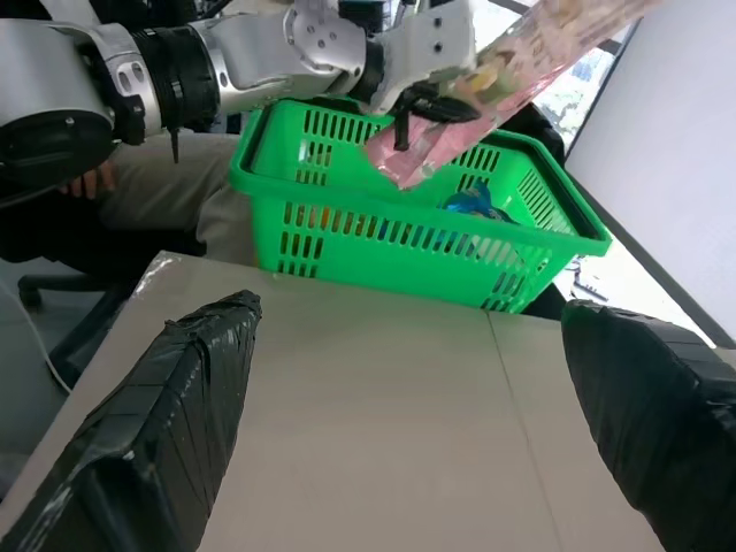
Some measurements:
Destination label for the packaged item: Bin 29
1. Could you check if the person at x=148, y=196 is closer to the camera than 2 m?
yep
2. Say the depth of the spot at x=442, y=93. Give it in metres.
approx. 0.357 m
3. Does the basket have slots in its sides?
Yes, it does.
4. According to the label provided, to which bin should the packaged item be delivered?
Bin 29
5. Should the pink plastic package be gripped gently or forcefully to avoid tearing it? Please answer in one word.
Gently
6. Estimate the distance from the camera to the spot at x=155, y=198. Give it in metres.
approx. 0.847 m
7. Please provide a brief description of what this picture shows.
A silver and black robotic arm holds a pink, partly transparent package above a green plastic basket at the edge of a light-coloured table, with two black-wrapped gripper fingers in the foreground.
